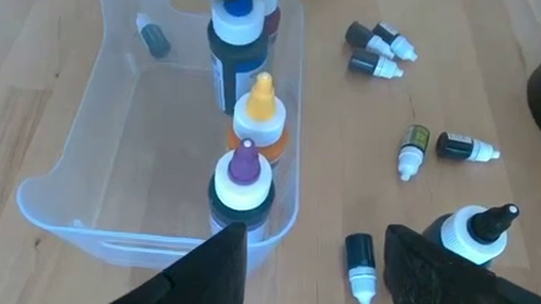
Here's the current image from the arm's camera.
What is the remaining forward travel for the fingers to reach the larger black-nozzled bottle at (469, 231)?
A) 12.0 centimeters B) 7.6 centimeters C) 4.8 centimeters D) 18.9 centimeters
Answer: B
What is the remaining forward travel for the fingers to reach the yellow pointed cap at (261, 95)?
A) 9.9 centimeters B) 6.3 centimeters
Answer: A
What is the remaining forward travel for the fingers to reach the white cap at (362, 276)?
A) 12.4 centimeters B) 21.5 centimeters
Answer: A
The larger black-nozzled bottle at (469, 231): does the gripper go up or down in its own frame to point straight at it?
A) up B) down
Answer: B
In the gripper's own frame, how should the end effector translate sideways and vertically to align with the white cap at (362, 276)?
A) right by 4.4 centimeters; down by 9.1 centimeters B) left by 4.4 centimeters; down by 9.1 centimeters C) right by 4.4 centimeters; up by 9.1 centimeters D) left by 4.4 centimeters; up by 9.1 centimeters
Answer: A
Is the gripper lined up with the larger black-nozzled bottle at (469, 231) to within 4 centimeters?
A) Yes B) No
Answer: B
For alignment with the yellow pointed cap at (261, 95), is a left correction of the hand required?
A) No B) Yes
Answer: B
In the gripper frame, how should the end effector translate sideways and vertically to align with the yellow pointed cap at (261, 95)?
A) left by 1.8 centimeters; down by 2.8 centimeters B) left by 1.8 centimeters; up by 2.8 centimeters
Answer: B
